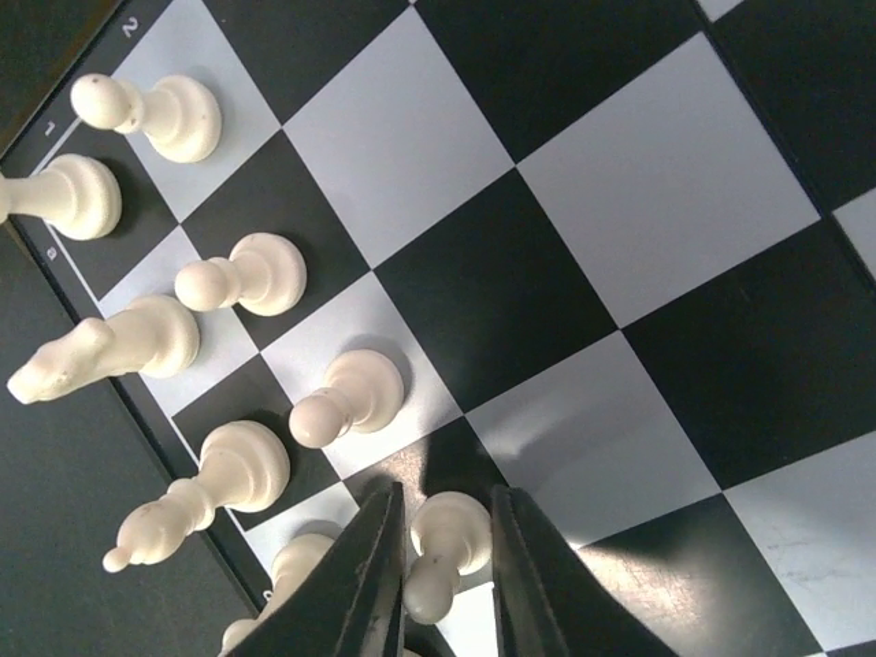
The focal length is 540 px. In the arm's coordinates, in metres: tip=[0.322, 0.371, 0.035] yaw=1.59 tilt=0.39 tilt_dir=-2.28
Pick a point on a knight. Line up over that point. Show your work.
Knight: pixel (110, 352)
Going straight down, the gripper lands at: (448, 516)
Error right in the picture: about -0.061 m
Error up in the picture: about 0.029 m
Picture right, in the arm's axes = (cos(yaw), sin(yaw)) = (cos(1.59), sin(1.59)) = (-0.019, 1.000)
Picture up, in the arm's axes = (-sin(yaw), cos(yaw)) = (-1.000, -0.019)
Move = error right * picture right + error up * picture up = -0.061 * (-0.019, 1.000) + 0.029 * (-1.000, -0.019) = (-0.028, -0.062) m
New position = tip + move = (0.322, 0.371) + (-0.028, -0.062) = (0.294, 0.309) m
Distance to move = sqrt((-0.028)^2 + (-0.062)^2) = 0.068 m
Already lined up (within 0.02 m)? 0.068 >= 0.02, so no
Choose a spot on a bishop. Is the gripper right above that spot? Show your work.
Bishop: pixel (205, 489)
Going straight down, the gripper lands at: (448, 516)
Error right in the picture: about -0.045 m
Error up in the picture: about 0.003 m
Picture right, in the arm's axes = (cos(yaw), sin(yaw)) = (cos(1.59), sin(1.59)) = (-0.019, 1.000)
Picture up, in the arm's axes = (-sin(yaw), cos(yaw)) = (-1.000, -0.019)
Move = error right * picture right + error up * picture up = -0.045 * (-0.019, 1.000) + 0.003 * (-1.000, -0.019) = (-0.002, -0.045) m
New position = tip + move = (0.322, 0.371) + (-0.002, -0.045) = (0.320, 0.326) m
Distance to move = sqrt((-0.002)^2 + (-0.045)^2) = 0.045 m
Lined up (within 0.02 m)? 0.045 >= 0.02, so no
